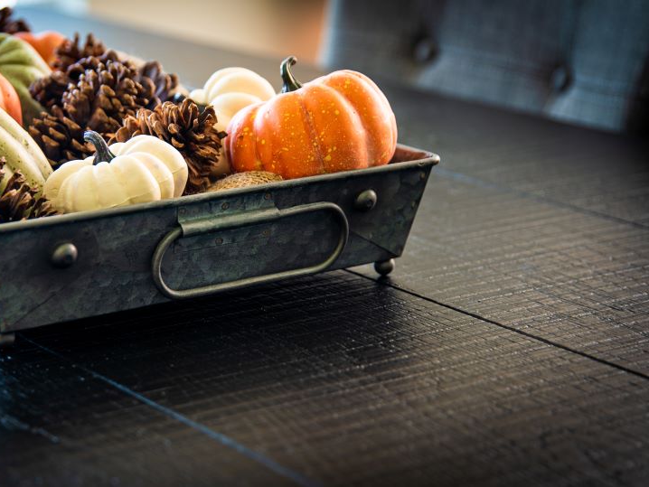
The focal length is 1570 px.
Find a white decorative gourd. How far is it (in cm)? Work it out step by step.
Pixel: (117, 175)
Opposite edges: (43, 190), (184, 163)
Apparent size = √((184 - 43)² + (190 - 163)²) = 144 px
Physical size ≈ 7.6 cm
Distance = focal length × physical size / apparent size = 1570 × 7.6 / 144 = 82.9 cm
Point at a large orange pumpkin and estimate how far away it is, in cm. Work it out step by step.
Pixel: (314, 127)
Opposite edges: (225, 142), (393, 115)
Apparent size = √((393 - 225)² + (142 - 115)²) = 170 px
Physical size ≈ 9.6 cm
Distance = focal length × physical size / apparent size = 1570 × 9.6 / 170 = 88.7 cm
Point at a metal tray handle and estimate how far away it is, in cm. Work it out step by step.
Pixel: (239, 223)
Opposite edges: (152, 266), (347, 225)
Apparent size = √((347 - 152)² + (266 - 225)²) = 199 px
Physical size ≈ 10.5 cm
Distance = focal length × physical size / apparent size = 1570 × 10.5 / 199 = 82.8 cm
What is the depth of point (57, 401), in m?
0.754
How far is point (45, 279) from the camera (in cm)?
78.6
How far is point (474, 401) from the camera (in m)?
0.763
